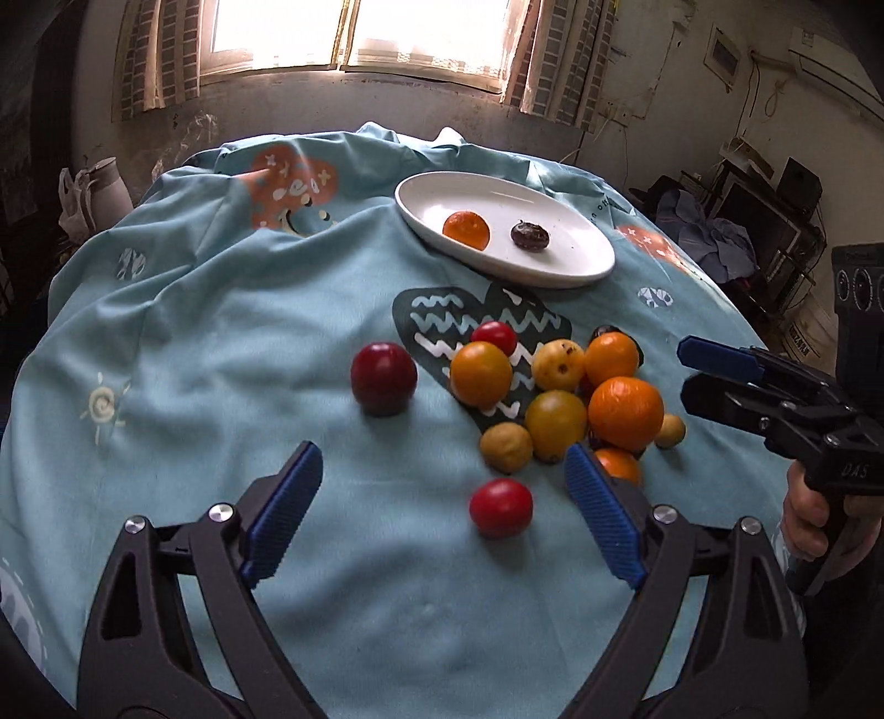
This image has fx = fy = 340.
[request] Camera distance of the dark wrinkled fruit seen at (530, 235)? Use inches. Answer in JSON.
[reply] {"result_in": 13.3}
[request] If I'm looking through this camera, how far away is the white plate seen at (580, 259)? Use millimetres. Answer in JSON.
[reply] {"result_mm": 363}
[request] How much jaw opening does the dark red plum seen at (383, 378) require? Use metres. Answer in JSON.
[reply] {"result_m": 0.037}
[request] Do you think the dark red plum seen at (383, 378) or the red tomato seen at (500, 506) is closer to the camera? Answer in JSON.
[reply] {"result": "red tomato"}
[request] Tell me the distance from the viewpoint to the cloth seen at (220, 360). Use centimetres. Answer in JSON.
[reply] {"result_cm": 18.2}
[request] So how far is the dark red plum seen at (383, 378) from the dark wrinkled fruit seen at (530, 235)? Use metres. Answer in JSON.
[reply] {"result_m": 0.245}
